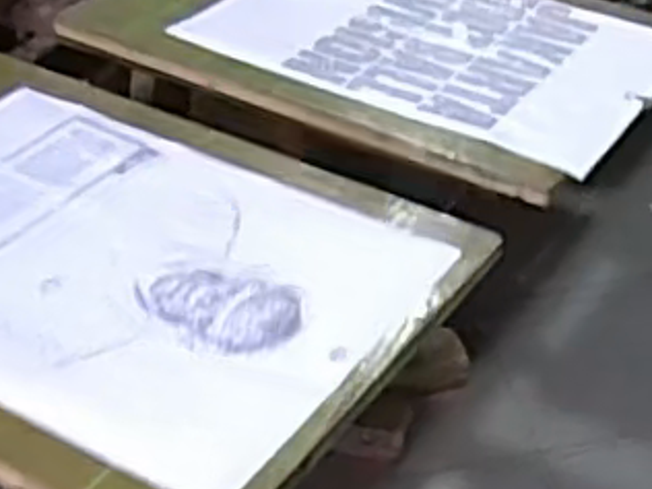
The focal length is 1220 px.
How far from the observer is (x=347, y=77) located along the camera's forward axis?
1.23 metres

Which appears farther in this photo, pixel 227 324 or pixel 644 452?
pixel 644 452

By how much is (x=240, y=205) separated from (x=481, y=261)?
20.8 cm

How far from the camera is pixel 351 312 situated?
36.43 inches

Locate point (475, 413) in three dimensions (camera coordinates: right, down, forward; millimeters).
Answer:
(259, 291, 2111)

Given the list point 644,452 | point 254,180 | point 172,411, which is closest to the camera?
point 172,411

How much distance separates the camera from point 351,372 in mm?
884

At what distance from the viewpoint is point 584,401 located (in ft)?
7.30

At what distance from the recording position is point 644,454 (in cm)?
214.0

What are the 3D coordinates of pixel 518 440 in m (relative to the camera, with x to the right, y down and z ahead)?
(0.333, 0.337, 2.108)

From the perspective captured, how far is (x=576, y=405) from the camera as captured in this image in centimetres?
221.6

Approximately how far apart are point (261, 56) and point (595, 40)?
0.36 m

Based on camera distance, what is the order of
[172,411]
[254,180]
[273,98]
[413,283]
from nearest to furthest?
[172,411], [413,283], [254,180], [273,98]

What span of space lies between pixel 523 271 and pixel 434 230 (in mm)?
1360

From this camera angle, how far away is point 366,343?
35.54 inches

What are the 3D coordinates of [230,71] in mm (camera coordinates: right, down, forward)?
(-96, -175, 1231)

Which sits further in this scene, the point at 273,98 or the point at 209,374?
the point at 273,98

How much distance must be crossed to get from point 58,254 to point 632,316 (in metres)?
1.60

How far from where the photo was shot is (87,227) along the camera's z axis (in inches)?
40.22

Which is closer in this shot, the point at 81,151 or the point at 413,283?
the point at 413,283

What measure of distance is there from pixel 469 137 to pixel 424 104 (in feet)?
0.21

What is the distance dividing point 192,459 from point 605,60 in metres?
0.67

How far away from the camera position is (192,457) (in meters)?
0.81
